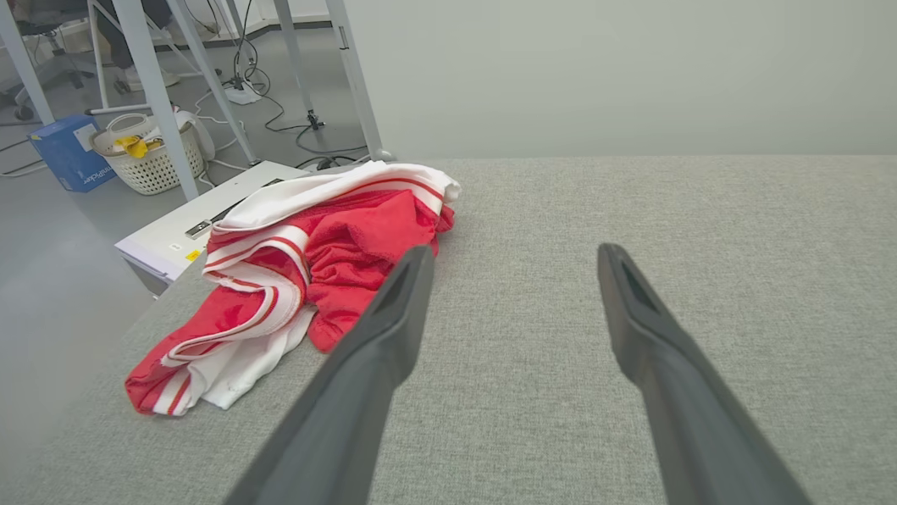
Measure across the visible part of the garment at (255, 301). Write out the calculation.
Real size ≈ 20.7 cm
Opposite edges: (138, 410), (406, 164)
Size in pixels = √((406 − 138)² + (410 − 164)²) = 364 px
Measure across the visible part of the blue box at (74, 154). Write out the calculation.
Real size ≈ 18.9 cm
Opposite edges: (57, 120), (91, 188)
Size in pixels = √((91 − 57)² + (188 − 120)²) = 76 px
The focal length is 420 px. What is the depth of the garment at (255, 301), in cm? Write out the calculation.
Depth = focal length × real size ÷ size in pixels = 420 × 20.7 ÷ 364 = 23.9 cm
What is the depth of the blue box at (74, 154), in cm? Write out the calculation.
Depth = focal length × real size ÷ size in pixels = 420 × 18.9 ÷ 76 = 104.4 cm
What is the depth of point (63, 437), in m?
0.225
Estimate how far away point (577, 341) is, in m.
0.242
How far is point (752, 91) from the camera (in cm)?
54.9
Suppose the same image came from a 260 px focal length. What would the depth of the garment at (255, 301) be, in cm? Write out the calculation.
Depth = focal length × real size ÷ size in pixels = 260 × 20.7 ÷ 364 = 14.8 cm
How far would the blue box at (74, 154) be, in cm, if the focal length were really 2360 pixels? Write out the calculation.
Depth = focal length × real size ÷ size in pixels = 2360 × 18.9 ÷ 76 = 586.9 cm
